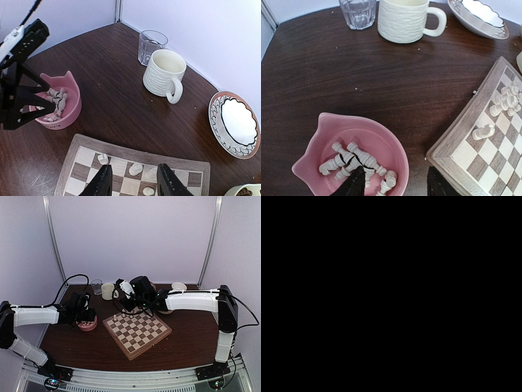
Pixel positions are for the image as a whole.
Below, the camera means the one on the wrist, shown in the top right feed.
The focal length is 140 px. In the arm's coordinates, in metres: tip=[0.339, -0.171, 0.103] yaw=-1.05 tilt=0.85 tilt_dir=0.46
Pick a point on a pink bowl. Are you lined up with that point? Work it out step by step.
Pink bowl: at (342, 122)
Where the gripper would land if it went straight down: (392, 167)
Gap right in the picture ≈ -0.064 m
Gap up in the picture ≈ 0.052 m
Picture right, in the arm's axes = (cos(yaw), sin(yaw)) = (cos(-1.05), sin(-1.05)) = (0.498, -0.867)
Picture up, in the arm's axes = (-sin(yaw), cos(yaw)) = (0.867, 0.498)
Move = gap right × picture right + gap up × picture up = -0.064 × (0.498, -0.867) + 0.052 × (0.867, 0.498) = (0.013, 0.081) m
Target = tip + move = (0.339, -0.171) + (0.013, 0.081) = (0.352, -0.090) m
Distance to move = √(0.013² + 0.081²) = 0.082 m
Lined up (within 0.02 m)? 0.082 ≥ 0.02, so no
